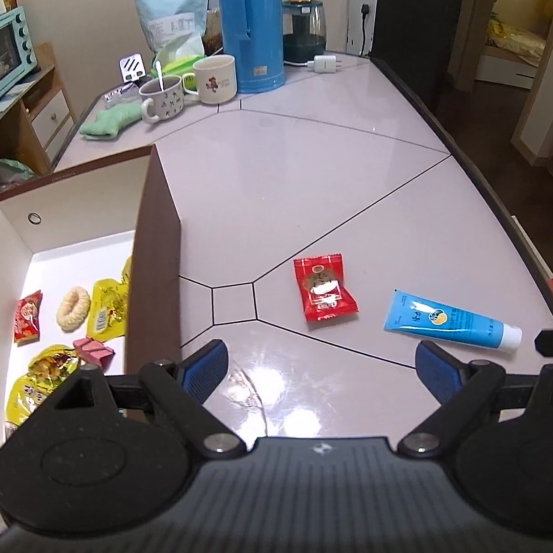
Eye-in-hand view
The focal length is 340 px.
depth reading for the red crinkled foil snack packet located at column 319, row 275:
347 millimetres.
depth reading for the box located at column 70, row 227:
348 millimetres.
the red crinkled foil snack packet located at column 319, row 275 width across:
43 millimetres.
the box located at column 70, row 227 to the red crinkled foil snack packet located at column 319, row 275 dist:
325 millimetres.
